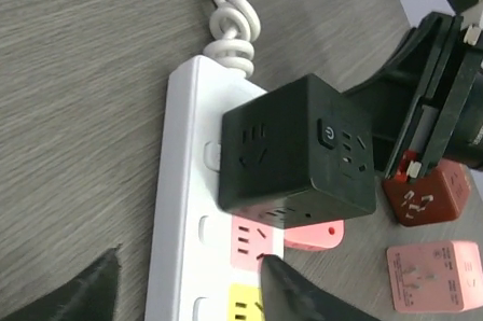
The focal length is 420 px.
If the robot finishes with the black plug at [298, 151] and moves on to the white power strip, is its sideways motion in the image to the left or right?

Left.

If the black plug were nudged slightly leftward in the image, would it get farther sideways from the white power strip?

No.

